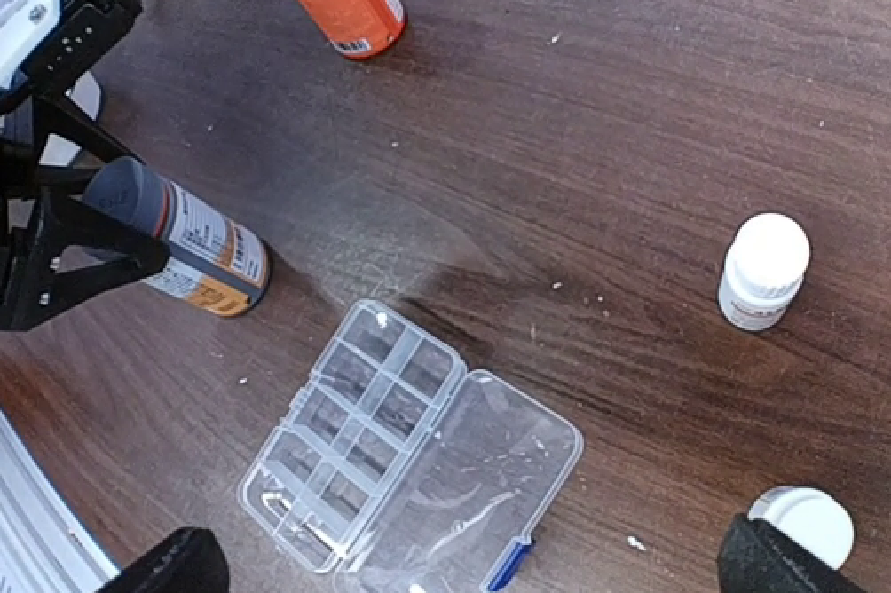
Vertical direction in the photo, the lid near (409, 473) to the cap near (767, 258): up.
The horizontal direction the cap near (767, 258) must move in the image to reach the lid is left.
